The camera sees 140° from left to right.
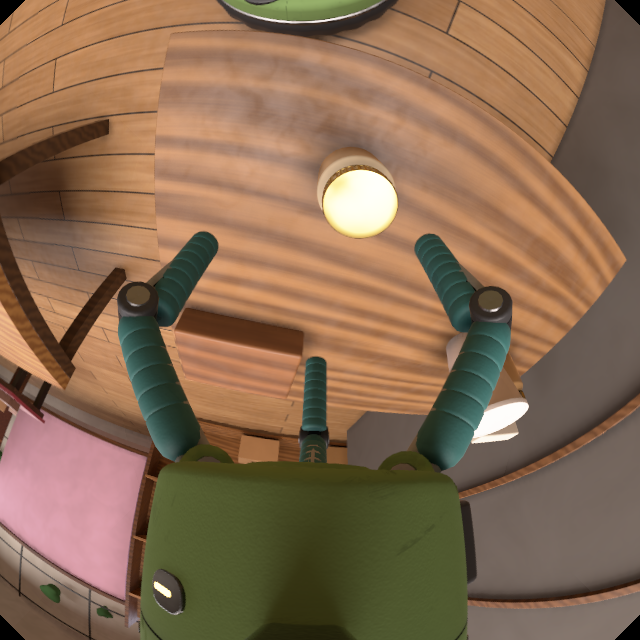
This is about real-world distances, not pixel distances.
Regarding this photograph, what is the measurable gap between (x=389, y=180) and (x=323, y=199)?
5.9 cm

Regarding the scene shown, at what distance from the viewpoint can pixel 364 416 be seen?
2220mm

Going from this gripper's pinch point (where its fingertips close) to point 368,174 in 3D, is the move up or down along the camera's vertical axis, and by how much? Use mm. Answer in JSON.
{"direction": "up", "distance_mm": 100}

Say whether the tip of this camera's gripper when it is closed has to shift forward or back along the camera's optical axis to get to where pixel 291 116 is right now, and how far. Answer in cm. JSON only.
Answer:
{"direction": "forward", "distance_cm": 9.2}

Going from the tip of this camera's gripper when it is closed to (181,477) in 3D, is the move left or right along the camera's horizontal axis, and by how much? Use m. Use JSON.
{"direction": "left", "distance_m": 0.023}

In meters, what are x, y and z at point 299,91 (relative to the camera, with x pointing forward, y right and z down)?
(0.200, -0.021, -0.239)

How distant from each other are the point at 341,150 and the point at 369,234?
10.2cm

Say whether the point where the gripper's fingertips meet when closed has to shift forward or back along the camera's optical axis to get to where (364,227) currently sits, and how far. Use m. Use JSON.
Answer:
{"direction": "forward", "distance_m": 0.087}

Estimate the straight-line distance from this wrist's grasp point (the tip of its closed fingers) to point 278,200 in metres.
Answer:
0.22

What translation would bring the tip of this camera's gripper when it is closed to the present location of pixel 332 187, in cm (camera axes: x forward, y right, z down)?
(6.2, 1.2, -9.2)

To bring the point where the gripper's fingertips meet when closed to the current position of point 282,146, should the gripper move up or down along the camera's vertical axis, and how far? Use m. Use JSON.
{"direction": "up", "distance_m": 0.179}

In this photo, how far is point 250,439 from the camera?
243.7 cm

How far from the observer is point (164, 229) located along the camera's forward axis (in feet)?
1.03

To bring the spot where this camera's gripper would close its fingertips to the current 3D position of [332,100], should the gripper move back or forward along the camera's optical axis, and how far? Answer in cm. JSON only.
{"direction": "forward", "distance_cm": 7.8}

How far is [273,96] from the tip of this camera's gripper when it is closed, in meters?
0.24

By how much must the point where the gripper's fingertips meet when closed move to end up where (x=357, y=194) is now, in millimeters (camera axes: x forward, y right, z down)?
(66, 33, -88)

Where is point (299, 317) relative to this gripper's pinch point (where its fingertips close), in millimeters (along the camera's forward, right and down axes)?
(309, -32, 10)

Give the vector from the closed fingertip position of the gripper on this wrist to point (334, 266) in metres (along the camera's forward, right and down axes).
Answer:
(0.235, 0.023, -0.061)

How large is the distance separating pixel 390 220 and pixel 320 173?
0.272 feet

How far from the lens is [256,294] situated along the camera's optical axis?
40.3cm
